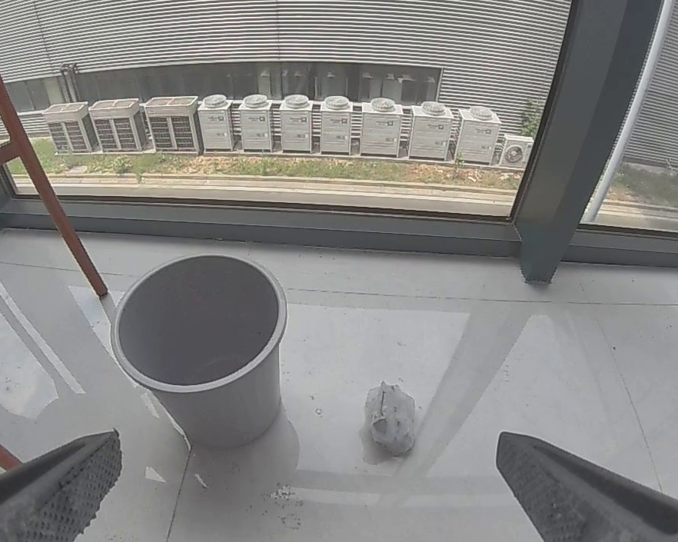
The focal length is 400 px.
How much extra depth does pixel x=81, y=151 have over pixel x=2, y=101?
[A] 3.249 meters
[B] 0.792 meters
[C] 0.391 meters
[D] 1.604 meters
[C]
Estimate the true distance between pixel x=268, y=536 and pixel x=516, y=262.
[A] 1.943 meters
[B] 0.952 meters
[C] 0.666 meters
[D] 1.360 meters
[C]
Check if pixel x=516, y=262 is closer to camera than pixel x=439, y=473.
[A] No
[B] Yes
[A]
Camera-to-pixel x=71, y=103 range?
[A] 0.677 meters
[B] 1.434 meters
[A]
